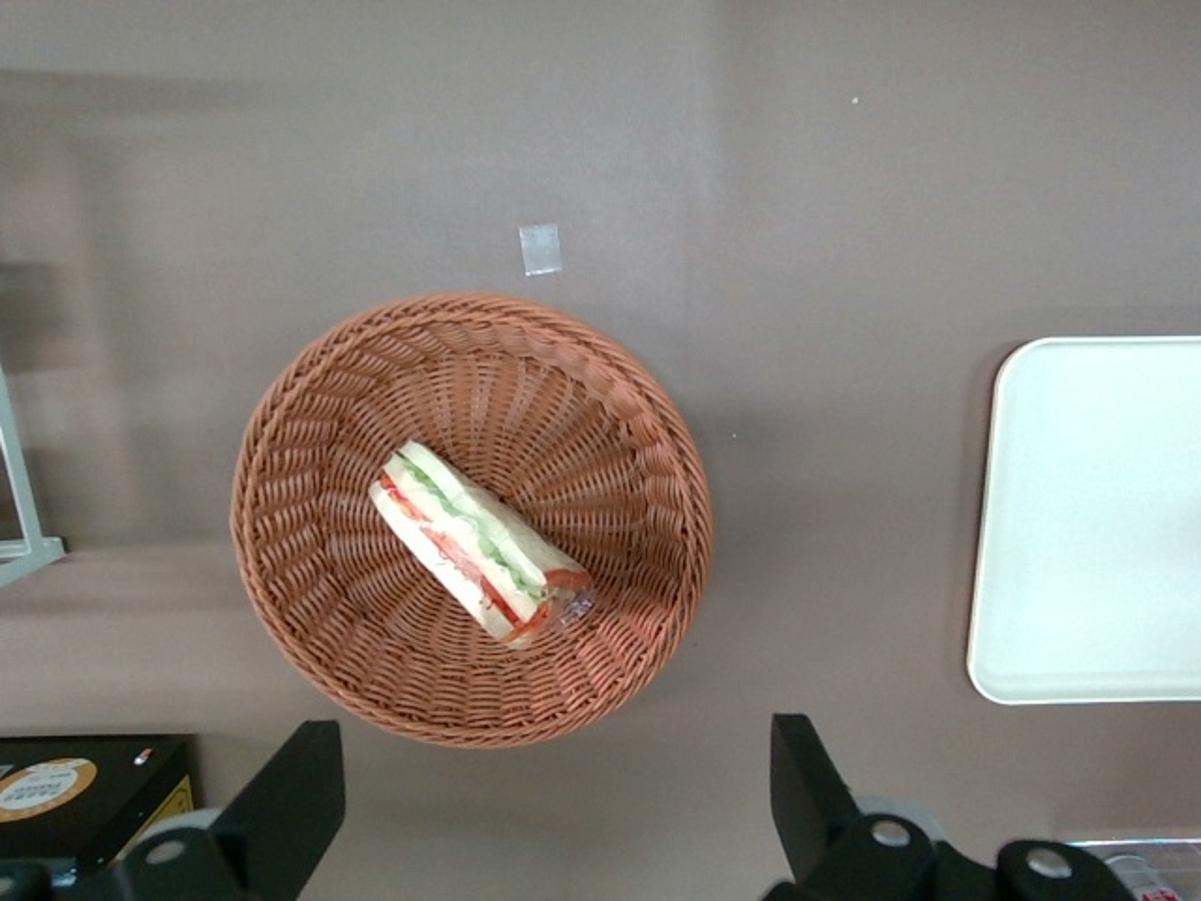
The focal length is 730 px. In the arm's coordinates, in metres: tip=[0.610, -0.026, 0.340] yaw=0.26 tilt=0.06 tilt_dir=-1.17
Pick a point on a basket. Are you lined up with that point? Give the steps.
Basket: at (528, 398)
Going straight down, the gripper lands at: (580, 430)
Offset right in the image ~ -0.034 m
Offset up in the image ~ 0.021 m
Image right, in the arm's axes = (cos(yaw), sin(yaw)) = (cos(0.26), sin(0.26)) = (0.966, 0.257)
Image up, in the arm's axes = (-sin(yaw), cos(yaw)) = (-0.257, 0.966)
Move = offset right * image right + offset up * image up = -0.034 * (0.966, 0.257) + 0.021 * (-0.257, 0.966) = (-0.038, 0.012) m
Target = tip + move = (0.610, -0.026) + (-0.038, 0.012) = (0.572, -0.014) m
Length of the move = sqrt((-0.038)**2 + 0.012**2) = 0.040 m
Lined up (within 0.02 m)? 0.040 >= 0.02, so no
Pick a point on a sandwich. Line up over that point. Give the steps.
Sandwich: at (511, 580)
Going straight down, the gripper lands at: (580, 430)
Offset right in the image ~ -0.036 m
Offset up in the image ~ -0.063 m
Image right, in the arm's axes = (cos(yaw), sin(yaw)) = (cos(0.26), sin(0.26)) = (0.966, 0.257)
Image up, in the arm's axes = (-sin(yaw), cos(yaw)) = (-0.257, 0.966)
Move = offset right * image right + offset up * image up = -0.036 * (0.966, 0.257) + (-0.063) * (-0.257, 0.966) = (-0.019, -0.070) m
Target = tip + move = (0.610, -0.026) + (-0.019, -0.070) = (0.591, -0.096) m
Length of the move = sqrt((-0.019)**2 + (-0.070)**2) = 0.073 m
Lined up already (within 0.02 m)? 0.073 >= 0.02, so no
